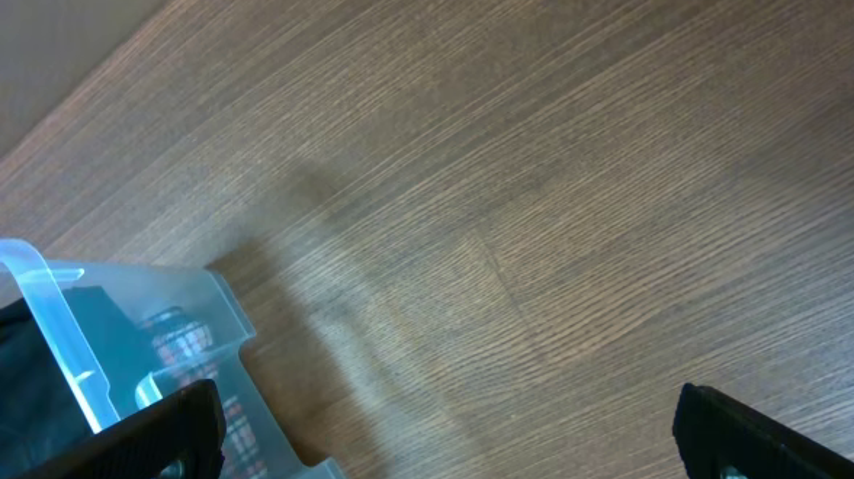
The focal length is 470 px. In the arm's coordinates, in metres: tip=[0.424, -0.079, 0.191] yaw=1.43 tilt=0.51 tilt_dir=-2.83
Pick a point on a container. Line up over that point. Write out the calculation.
Container: pixel (147, 328)
Going straight down, the gripper lands at: (538, 297)
Gap right in the image: about -0.236 m
Gap up in the image: about -0.023 m
Image right, in the arm's axes = (cos(yaw), sin(yaw)) = (cos(1.43), sin(1.43)) = (0.140, 0.990)
Image up, in the arm's axes = (-sin(yaw), cos(yaw)) = (-0.990, 0.140)
Move = gap right * image right + gap up * image up = -0.236 * (0.140, 0.990) + (-0.023) * (-0.990, 0.140) = (-0.010, -0.237) m
Goal = tip + move = (0.424, -0.079) + (-0.010, -0.237) = (0.414, -0.316) m
Length of the move = sqrt((-0.010)^2 + (-0.237)^2) = 0.237 m
Lined up before moving (within 0.02 m)? 0.237 >= 0.02, so no
